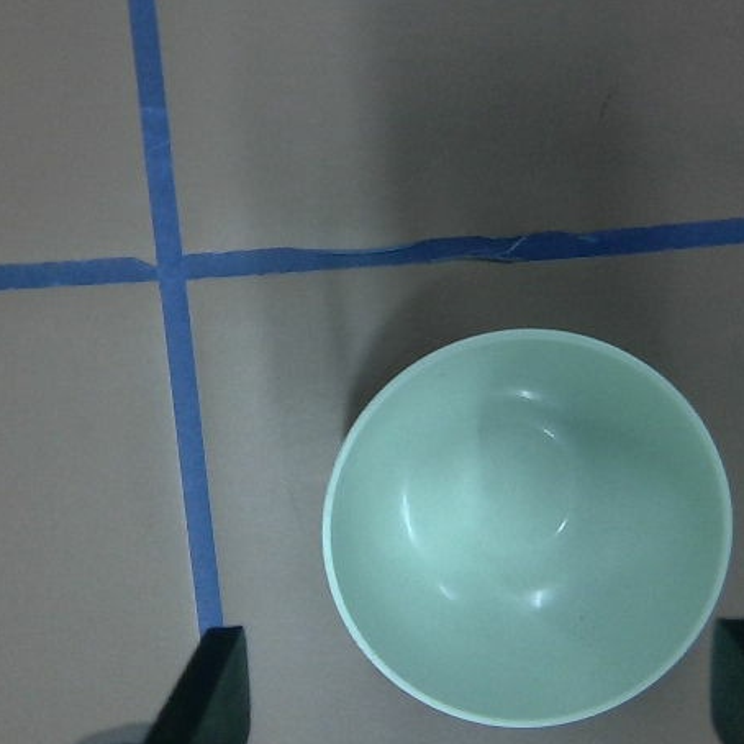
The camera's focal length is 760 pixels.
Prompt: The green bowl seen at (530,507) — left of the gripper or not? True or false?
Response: false

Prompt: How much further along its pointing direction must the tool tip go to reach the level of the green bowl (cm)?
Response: 14.0

